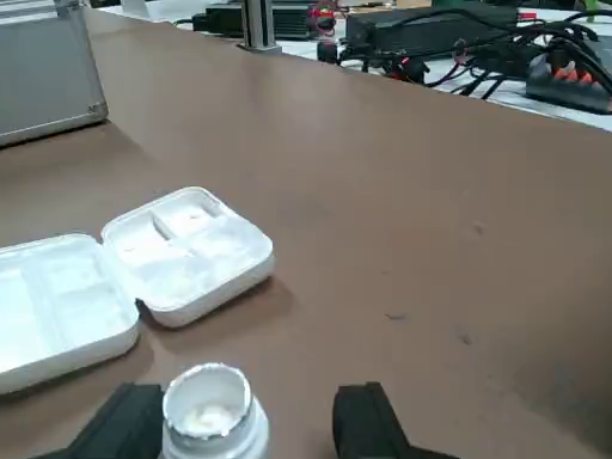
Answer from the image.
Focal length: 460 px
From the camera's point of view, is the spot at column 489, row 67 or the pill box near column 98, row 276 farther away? the spot at column 489, row 67
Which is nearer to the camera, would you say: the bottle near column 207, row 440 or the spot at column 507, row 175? the bottle near column 207, row 440
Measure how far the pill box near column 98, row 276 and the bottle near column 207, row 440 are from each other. roughly 0.156 meters
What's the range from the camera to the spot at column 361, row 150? roughly 0.422 meters
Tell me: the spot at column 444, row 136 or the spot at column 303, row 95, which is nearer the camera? the spot at column 444, row 136
